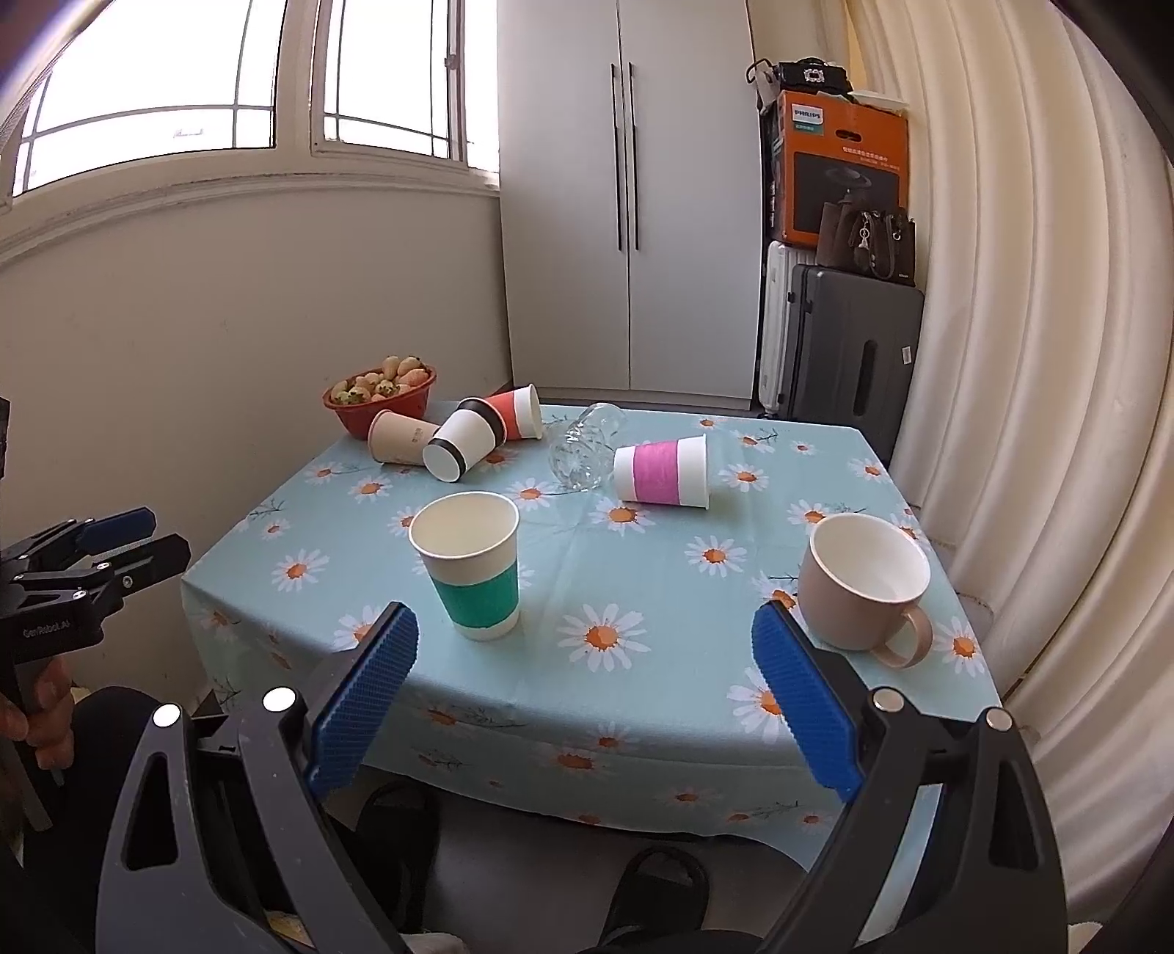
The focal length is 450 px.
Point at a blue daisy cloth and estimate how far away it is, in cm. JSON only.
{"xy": [660, 587], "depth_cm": 36.0}
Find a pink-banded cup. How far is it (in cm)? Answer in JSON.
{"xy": [660, 472], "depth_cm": 42.5}
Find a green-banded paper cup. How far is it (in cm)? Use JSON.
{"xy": [469, 565], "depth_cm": 27.0}
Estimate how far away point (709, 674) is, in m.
0.283
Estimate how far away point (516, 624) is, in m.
0.332
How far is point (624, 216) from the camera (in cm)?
146.4
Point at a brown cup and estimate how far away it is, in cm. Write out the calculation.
Pixel: (400, 438)
Endpoints: (393, 464), (407, 416)
Size in pixels = √((407 − 393)² + (464 − 416)²) = 50 px
True size ≈ 6.2 cm
Distance = focal length × true size / size in pixels = 450 × 6.2 / 50 = 55.8 cm
